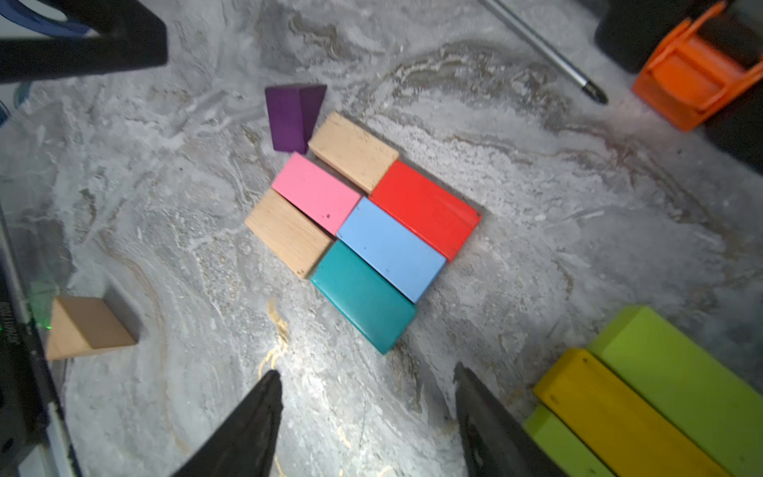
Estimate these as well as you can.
**How much higher or lower than the tool line is the pink brick at (316, 192), as seen by the wrist camera? No need to be exact.**
Up 3 cm.

**You're trying to reach the pink brick at (316, 192). Move left or right?**
Left.

**Distance from the jaw tips to the pink brick at (316, 192) along the approach axis? No need to be exact.**
~10 cm.

